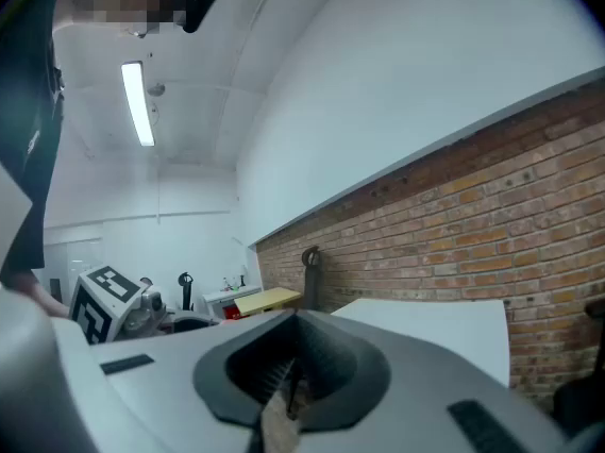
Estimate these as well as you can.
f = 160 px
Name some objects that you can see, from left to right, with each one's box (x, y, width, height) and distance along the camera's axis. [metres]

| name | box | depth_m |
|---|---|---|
| white table | [202, 285, 60, 33] | 1.588 |
| yellow table | [234, 287, 68, 29] | 1.399 |

